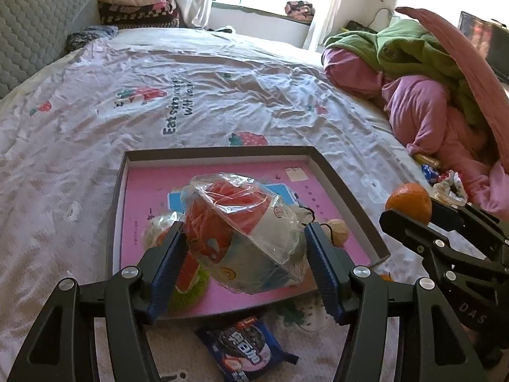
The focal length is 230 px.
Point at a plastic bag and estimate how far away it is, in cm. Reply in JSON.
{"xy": [242, 231], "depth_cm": 9.1}
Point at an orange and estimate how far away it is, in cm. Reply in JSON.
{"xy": [410, 199], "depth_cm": 13.5}
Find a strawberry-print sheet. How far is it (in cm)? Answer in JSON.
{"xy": [196, 74], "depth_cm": 61.5}
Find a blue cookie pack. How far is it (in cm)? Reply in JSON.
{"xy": [244, 350], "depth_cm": 14.8}
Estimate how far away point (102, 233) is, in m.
0.22
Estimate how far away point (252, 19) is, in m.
2.43
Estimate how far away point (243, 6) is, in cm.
230.2
